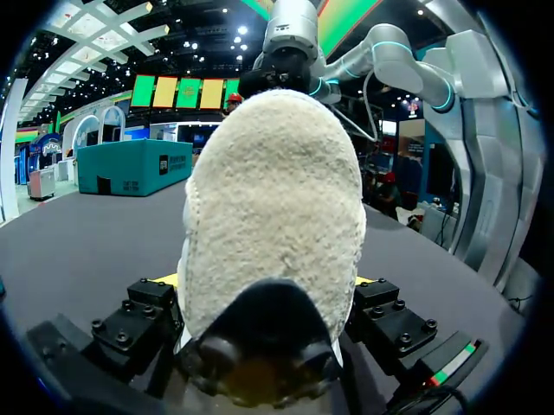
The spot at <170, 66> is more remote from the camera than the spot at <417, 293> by three hundred forty-eight centimetres.
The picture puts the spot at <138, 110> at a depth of three hundred seventy-nine centimetres.
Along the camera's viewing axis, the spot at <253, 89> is twenty-four centimetres out.
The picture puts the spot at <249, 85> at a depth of twenty-three centimetres.
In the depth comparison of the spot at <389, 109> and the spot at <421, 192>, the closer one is the spot at <421, 192>.
